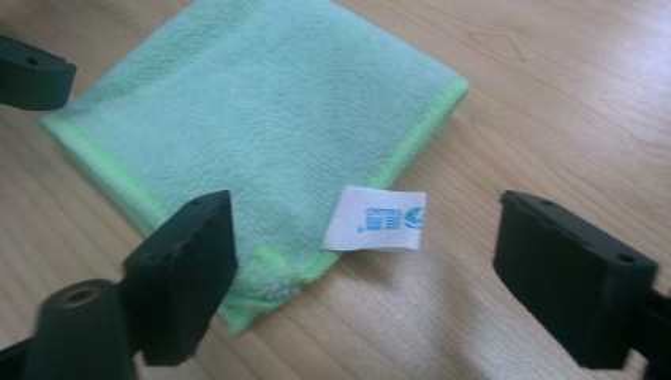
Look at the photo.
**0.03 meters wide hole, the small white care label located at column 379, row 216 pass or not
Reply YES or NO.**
YES.

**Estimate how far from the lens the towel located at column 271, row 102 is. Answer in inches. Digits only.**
5.2

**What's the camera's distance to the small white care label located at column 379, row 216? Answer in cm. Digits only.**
11.1

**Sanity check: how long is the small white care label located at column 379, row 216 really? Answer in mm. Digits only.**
28

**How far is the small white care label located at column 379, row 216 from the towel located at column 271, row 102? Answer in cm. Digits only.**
6.1

